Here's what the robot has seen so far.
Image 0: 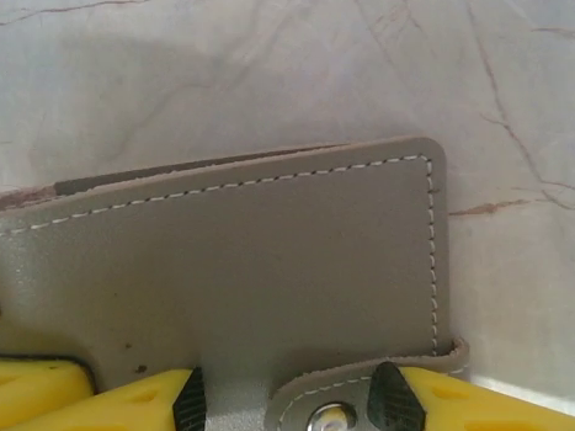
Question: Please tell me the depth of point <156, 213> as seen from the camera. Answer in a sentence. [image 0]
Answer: Point <156, 213> sits about 7.6 centimetres away.

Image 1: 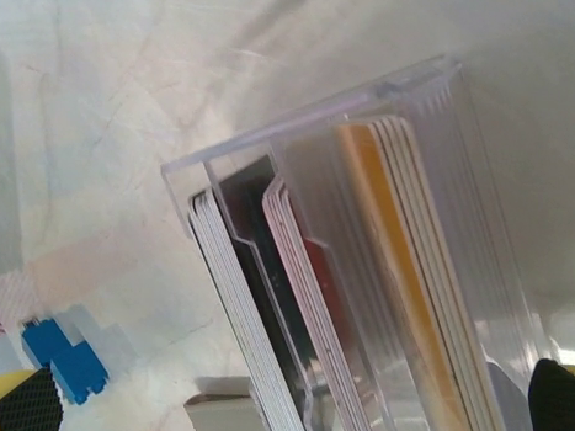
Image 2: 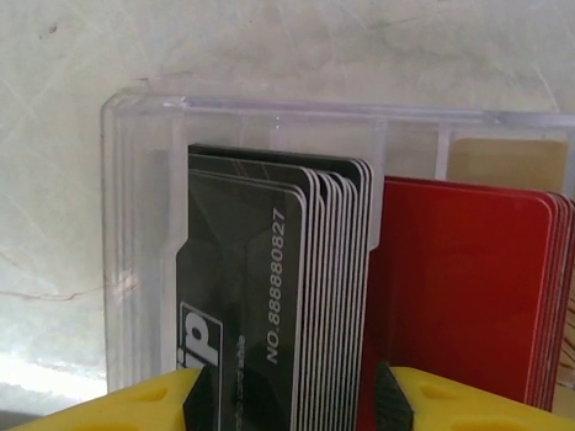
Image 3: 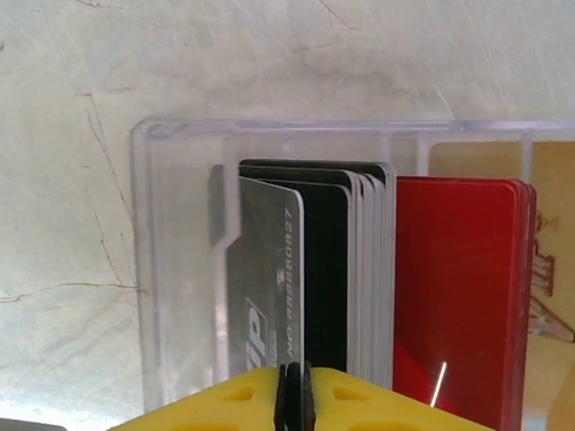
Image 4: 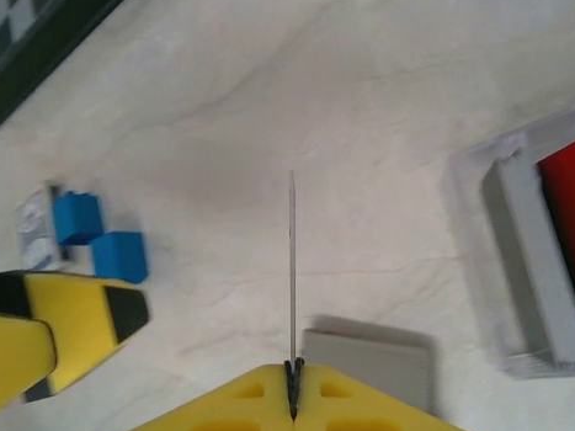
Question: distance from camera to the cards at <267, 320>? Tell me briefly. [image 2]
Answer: 8.4 centimetres or so.

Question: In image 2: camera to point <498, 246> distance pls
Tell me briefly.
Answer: Maybe 8.0 centimetres.

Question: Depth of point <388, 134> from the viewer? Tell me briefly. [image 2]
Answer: Estimated at 13.3 centimetres.

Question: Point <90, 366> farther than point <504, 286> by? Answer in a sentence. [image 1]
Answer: Point <90, 366> sits 29.4 centimetres further back.

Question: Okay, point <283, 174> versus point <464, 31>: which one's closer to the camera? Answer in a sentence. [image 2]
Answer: Point <283, 174> is in front.

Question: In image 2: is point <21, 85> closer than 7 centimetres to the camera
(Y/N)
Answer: N

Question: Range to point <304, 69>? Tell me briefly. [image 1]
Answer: Around 15.4 centimetres.

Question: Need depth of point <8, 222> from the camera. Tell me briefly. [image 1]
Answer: Around 46.8 centimetres.

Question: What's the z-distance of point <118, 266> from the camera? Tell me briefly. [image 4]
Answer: 38.4 centimetres.

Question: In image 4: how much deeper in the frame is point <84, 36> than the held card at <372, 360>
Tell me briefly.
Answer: Around 20.6 centimetres, I think.

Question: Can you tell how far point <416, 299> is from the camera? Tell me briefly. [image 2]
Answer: Somewhere near 9.0 centimetres.

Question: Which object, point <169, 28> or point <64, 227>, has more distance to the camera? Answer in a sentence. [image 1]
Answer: Point <64, 227> is the farther one.

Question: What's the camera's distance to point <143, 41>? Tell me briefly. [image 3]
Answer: 13.2 centimetres.

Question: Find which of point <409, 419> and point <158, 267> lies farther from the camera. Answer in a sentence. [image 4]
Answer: My answer is point <158, 267>.

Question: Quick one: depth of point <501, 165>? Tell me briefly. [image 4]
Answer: Looks like 20.1 centimetres.

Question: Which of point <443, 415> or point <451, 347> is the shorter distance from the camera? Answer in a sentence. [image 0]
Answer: That would be point <443, 415>.

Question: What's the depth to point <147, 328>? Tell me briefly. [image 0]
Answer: Estimated at 8.3 centimetres.

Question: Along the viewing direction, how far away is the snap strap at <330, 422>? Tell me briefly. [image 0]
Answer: Close to 9.2 centimetres.

